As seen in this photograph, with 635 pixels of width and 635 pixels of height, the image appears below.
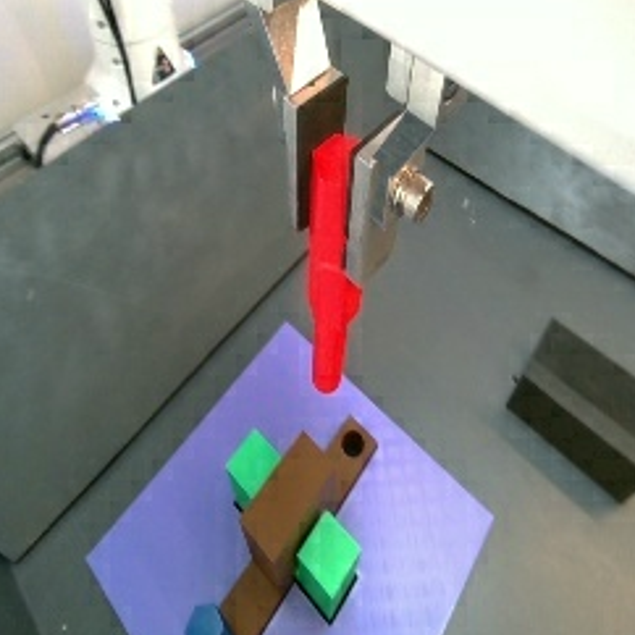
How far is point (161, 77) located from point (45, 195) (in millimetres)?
241

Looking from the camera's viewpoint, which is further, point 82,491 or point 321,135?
point 82,491

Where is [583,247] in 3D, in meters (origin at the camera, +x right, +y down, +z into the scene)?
(0.354, -0.069, 0.545)

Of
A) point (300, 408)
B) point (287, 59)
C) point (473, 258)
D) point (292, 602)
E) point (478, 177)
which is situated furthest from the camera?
point (478, 177)

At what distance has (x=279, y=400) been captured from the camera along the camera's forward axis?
380 millimetres

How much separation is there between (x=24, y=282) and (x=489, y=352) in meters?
0.476

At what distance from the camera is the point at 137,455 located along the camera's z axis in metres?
0.412

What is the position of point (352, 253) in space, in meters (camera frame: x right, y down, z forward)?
(0.011, -0.015, 0.129)

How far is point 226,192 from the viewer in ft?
1.554

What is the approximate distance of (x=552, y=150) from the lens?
21.90 inches

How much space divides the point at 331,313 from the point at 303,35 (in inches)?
3.14

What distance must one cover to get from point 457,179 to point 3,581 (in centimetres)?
63.6

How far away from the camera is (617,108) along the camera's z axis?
0.189 feet

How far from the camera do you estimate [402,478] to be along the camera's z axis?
34.6cm

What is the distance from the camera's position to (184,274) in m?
0.447

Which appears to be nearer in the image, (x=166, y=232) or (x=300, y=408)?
(x=300, y=408)

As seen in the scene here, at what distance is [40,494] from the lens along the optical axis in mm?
371

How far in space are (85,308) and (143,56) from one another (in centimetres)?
28.3

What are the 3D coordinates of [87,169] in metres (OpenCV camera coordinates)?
(-0.224, -0.108, 0.394)

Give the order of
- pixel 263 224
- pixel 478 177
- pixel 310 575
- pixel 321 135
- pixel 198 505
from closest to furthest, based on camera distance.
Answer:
pixel 321 135
pixel 310 575
pixel 198 505
pixel 263 224
pixel 478 177

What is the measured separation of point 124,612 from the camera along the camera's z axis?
0.974 ft

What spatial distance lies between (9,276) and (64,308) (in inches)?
1.87

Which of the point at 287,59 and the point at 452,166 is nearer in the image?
the point at 287,59
